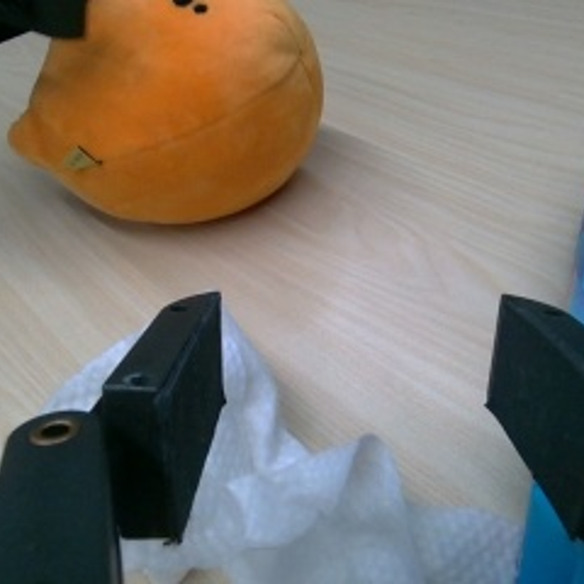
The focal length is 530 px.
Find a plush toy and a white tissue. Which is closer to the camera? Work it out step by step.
Plush toy: at (169, 122), depth ≈ 22.2 cm
White tissue: at (305, 517), depth ≈ 14.6 cm
Compare the depths: 14.6 < 22.2
Closer to the camera: white tissue
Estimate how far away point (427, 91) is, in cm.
35.1
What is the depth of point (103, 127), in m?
0.226
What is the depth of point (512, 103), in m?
0.328
